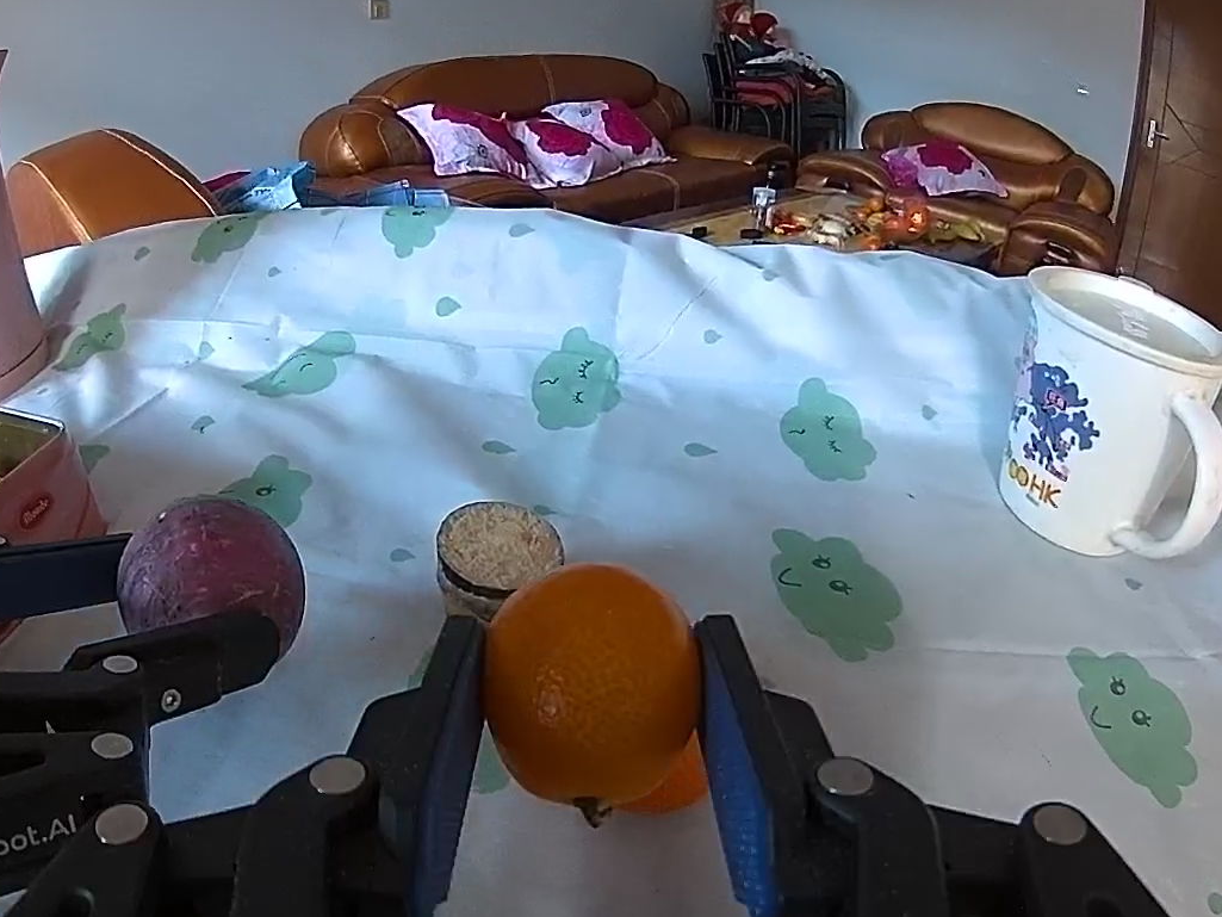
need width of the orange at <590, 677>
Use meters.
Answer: Probably around 0.034 meters.
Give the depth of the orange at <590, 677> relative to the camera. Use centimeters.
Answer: The orange at <590, 677> sits about 10.2 centimeters away.
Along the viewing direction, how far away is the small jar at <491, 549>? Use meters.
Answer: That's 0.200 meters.
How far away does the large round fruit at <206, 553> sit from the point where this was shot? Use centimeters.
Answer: The camera is 15.5 centimeters from the large round fruit at <206, 553>.
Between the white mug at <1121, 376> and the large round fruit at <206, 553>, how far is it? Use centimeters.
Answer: Close to 28.8 centimeters.
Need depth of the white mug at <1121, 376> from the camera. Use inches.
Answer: Close to 8.2 inches.
